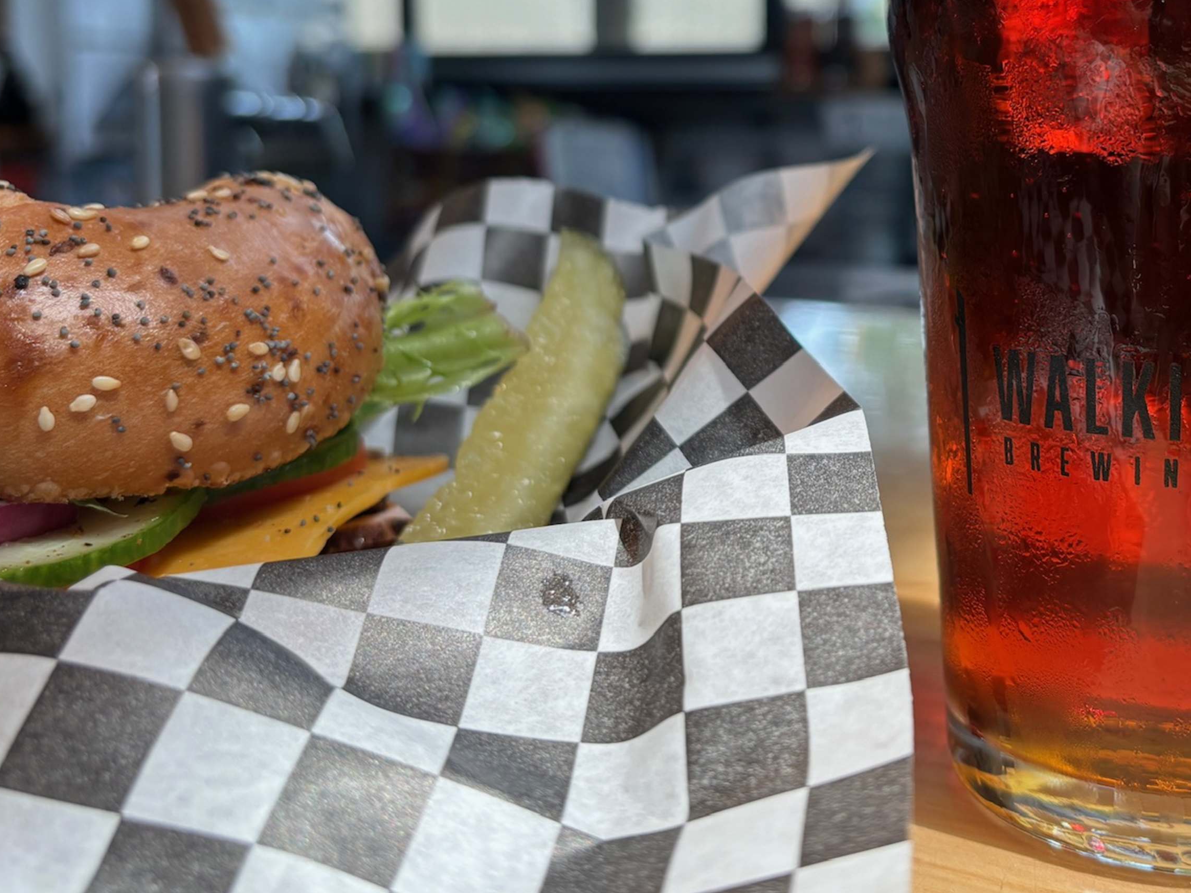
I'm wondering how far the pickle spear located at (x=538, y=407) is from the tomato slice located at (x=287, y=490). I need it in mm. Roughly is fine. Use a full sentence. Going straight from the tomato slice located at (x=287, y=490) to the pickle spear located at (x=538, y=407) covers 50 millimetres.
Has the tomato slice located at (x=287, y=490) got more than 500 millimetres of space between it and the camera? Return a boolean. false
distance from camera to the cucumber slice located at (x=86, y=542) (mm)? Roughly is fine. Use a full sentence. The image puts the cucumber slice located at (x=86, y=542) at a depth of 249 millimetres.
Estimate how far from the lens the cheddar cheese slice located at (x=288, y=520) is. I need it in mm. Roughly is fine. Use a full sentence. The distance between the lens and the cheddar cheese slice located at (x=288, y=520) is 272 millimetres.
